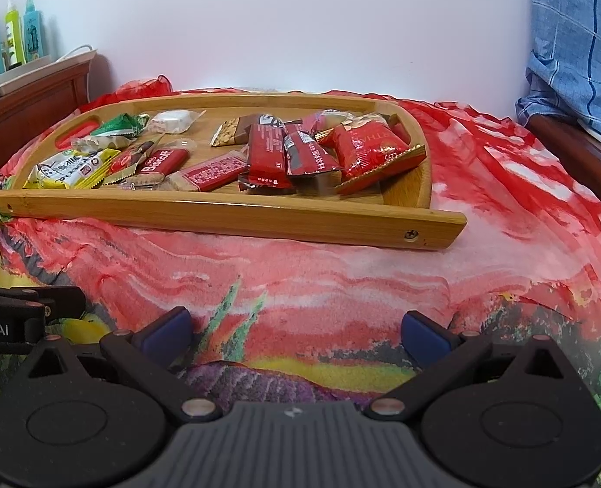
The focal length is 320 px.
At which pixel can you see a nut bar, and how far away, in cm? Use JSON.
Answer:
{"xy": [233, 130], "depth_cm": 28.2}

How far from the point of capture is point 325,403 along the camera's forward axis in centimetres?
5.9

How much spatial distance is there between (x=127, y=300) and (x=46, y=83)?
22.01 inches

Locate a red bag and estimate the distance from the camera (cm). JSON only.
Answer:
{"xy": [368, 145], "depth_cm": 20.3}

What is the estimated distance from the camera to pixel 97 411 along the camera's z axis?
0.156 feet

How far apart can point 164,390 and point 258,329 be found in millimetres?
89

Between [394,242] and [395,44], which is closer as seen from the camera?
[394,242]

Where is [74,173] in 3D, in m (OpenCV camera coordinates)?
(-0.181, -0.055, 0.210)

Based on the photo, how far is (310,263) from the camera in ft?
0.57

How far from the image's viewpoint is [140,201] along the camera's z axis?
0.18m

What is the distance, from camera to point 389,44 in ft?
1.72

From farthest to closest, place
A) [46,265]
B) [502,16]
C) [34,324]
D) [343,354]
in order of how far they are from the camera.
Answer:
[502,16], [46,265], [343,354], [34,324]

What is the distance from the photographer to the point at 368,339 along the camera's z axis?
0.474 feet

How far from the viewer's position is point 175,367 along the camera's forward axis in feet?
0.42

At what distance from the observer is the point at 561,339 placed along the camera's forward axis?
0.14 metres

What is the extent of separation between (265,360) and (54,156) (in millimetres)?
266

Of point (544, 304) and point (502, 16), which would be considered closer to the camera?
point (544, 304)

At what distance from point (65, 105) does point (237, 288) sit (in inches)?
24.26

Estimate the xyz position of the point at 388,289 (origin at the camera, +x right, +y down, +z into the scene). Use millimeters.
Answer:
(45, 24, 163)
